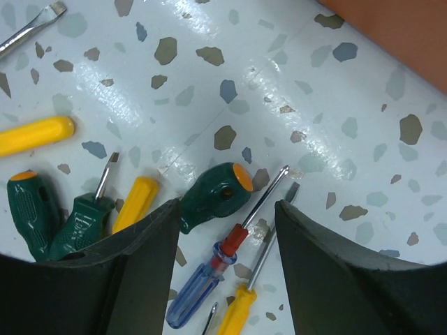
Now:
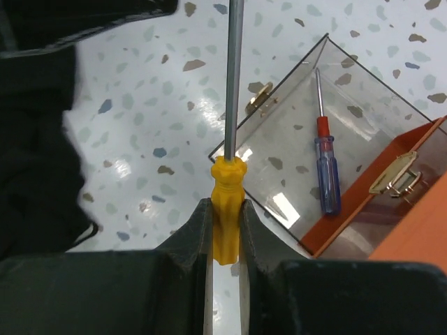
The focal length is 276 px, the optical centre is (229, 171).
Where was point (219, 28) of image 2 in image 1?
out of view
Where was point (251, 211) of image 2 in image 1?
on the gripper
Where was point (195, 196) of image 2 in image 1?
out of view
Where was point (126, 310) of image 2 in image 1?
on the gripper
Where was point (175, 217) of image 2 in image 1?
out of view
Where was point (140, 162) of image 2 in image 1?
out of view
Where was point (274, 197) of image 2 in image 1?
out of view
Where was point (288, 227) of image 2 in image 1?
out of view
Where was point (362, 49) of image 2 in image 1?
out of view
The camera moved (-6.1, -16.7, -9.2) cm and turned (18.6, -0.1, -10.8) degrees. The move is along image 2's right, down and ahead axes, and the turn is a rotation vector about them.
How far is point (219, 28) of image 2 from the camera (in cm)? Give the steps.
Match in image 1: out of view, so can't triangulate
Depth by eye ≈ 33.0 cm
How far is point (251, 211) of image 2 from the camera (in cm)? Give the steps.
Match in image 1: it moves with the camera, so can't triangulate
Depth by eye ≈ 12.3 cm
